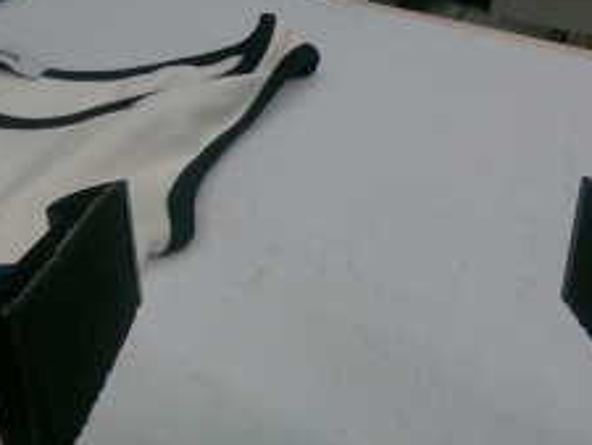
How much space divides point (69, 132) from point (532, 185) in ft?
0.640

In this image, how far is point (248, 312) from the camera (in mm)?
170

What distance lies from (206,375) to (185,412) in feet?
0.040

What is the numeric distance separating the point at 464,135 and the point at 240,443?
0.598ft

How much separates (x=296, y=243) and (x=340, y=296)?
28mm

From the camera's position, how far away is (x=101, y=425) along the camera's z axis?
0.138m

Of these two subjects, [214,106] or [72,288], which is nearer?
[72,288]

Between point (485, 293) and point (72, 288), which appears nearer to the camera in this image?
point (72, 288)

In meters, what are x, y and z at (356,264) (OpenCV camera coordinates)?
(0.020, 0.014, 0.188)

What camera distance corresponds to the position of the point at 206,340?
160 millimetres

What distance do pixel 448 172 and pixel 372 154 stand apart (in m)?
0.033

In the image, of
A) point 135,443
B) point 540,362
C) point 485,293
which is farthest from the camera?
point 485,293

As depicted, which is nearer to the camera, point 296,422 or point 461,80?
point 296,422

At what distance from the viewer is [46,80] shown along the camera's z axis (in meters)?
0.285

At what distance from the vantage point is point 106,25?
1.154ft

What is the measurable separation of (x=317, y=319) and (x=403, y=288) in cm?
3.1

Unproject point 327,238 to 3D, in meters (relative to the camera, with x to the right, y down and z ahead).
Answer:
(0.011, 0.005, 0.198)

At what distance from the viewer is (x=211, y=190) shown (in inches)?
8.55

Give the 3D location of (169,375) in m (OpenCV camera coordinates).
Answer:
(-0.033, 0.040, 0.150)

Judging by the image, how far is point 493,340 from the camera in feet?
0.543

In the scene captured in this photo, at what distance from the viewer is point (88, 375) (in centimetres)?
8.4

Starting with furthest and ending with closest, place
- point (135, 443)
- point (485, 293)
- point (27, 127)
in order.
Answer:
point (27, 127), point (485, 293), point (135, 443)

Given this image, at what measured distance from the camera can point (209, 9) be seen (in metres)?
0.386
